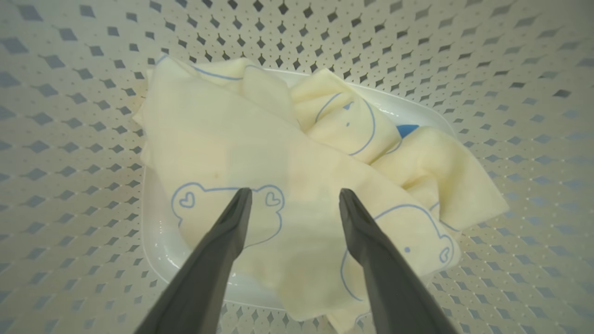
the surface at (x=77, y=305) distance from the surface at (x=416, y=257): 19.4 cm.
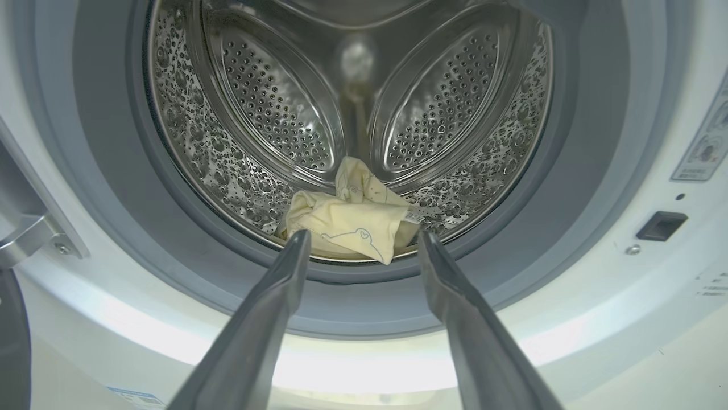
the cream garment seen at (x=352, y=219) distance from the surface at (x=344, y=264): 5.0 cm.
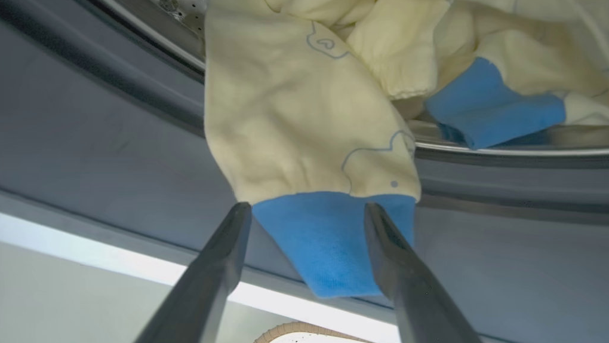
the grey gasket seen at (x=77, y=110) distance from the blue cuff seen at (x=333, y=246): 11.6 cm.
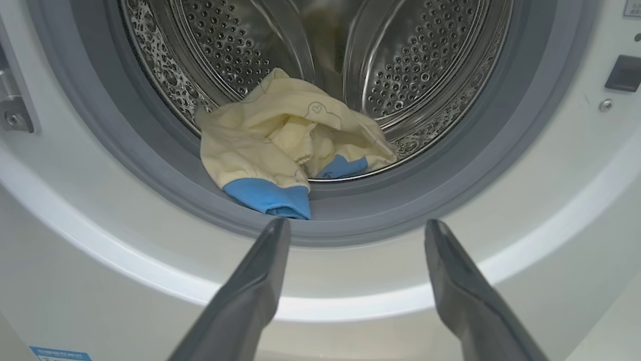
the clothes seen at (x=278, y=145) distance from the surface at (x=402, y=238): 16.3 cm.
